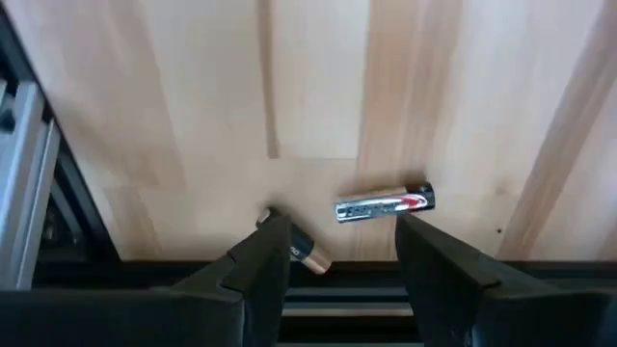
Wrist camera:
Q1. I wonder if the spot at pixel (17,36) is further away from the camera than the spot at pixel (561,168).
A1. no

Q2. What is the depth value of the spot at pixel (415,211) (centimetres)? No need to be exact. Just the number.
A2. 16

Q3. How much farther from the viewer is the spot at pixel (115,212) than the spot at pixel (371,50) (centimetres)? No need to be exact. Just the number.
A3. 5

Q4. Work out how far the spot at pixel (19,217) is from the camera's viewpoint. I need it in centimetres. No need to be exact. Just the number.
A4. 13

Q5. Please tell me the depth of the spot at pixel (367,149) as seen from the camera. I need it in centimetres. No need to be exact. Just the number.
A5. 15

